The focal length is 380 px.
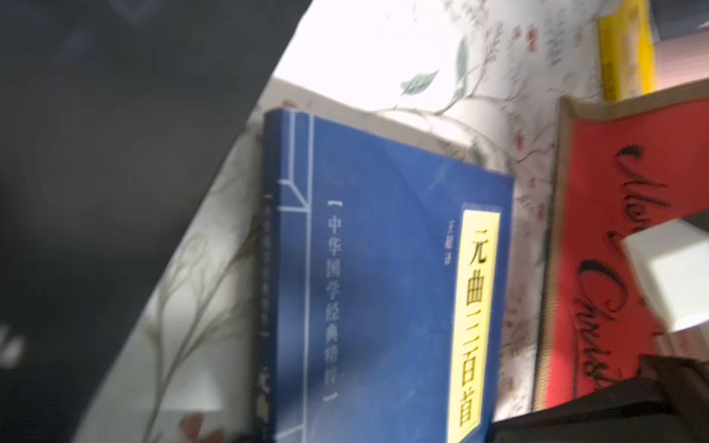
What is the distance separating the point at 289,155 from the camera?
8.7 centimetres

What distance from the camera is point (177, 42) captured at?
6.8cm

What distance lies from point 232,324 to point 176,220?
1.38 inches

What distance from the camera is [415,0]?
14.4cm

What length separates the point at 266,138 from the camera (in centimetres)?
9.0

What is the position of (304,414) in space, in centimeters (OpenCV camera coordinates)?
(-1.2, 4.4, 9.2)

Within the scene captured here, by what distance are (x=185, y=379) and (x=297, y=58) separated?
80 mm

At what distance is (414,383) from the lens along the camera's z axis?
0.402 feet

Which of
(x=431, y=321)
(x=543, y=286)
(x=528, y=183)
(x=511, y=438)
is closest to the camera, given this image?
(x=511, y=438)

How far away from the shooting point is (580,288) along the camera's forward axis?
24.8 cm

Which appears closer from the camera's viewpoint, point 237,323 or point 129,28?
point 129,28

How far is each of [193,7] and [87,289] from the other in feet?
0.155

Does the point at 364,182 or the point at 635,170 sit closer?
the point at 364,182

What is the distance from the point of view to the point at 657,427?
135 mm

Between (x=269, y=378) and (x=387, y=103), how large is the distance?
0.090m

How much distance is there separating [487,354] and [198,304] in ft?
0.400

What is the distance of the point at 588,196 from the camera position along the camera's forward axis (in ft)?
0.836

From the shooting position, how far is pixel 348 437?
10.1 centimetres

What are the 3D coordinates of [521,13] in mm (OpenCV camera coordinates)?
(94, -109, 216)

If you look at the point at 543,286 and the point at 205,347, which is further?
the point at 543,286

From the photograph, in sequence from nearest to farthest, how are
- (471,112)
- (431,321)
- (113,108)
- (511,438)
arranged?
(113,108) → (511,438) → (431,321) → (471,112)

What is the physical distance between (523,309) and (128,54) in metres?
0.231

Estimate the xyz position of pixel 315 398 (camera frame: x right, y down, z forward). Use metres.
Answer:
(-0.009, 0.041, 0.093)
